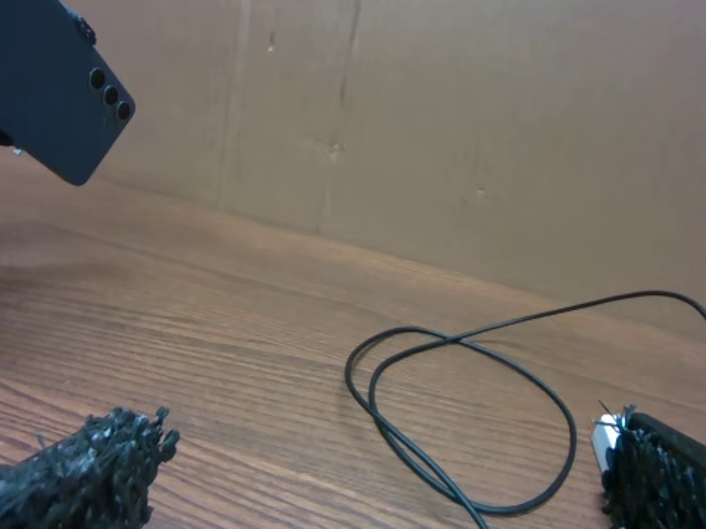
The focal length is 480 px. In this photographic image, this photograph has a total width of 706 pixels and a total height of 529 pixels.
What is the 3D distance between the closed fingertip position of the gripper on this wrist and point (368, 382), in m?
0.31

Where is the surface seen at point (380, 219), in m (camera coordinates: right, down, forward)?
(0.037, -0.059, 0.631)

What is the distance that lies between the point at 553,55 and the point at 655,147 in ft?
0.53

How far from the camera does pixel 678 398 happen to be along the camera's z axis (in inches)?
17.77

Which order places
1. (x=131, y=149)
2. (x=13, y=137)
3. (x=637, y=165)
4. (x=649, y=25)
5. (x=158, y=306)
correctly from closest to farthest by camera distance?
1. (x=13, y=137)
2. (x=158, y=306)
3. (x=649, y=25)
4. (x=637, y=165)
5. (x=131, y=149)

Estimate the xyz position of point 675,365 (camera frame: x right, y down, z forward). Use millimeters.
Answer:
(364, 114, 510)

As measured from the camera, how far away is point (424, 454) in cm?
31.7

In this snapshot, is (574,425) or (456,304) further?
(456,304)

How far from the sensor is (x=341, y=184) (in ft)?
2.06

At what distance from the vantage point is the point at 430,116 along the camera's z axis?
0.57 meters

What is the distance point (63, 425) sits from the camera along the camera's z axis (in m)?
0.32

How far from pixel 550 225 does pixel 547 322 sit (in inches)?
4.90

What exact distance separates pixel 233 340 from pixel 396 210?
0.29m

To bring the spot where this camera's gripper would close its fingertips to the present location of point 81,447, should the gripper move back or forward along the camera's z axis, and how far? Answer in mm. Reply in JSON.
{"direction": "back", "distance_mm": 18}

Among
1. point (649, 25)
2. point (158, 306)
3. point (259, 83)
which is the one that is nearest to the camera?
point (158, 306)

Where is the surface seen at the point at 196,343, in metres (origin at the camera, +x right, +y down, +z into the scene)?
(-0.130, 0.066, 0.409)

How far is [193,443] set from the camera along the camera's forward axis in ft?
1.04

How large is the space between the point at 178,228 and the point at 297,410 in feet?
1.09

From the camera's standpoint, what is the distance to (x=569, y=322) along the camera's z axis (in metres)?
0.56

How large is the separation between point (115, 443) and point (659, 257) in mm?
642

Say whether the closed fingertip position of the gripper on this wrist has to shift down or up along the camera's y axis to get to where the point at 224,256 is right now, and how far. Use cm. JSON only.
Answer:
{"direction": "up", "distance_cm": 4.4}

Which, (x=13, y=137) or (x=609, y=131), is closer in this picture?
(x=13, y=137)

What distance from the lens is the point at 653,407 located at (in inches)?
17.02

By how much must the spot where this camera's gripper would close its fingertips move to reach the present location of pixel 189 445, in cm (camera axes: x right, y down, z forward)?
(-11.2, 8.2, 22.0)

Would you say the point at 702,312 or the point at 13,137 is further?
the point at 702,312

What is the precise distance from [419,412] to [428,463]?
67mm

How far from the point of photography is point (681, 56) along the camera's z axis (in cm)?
48.9
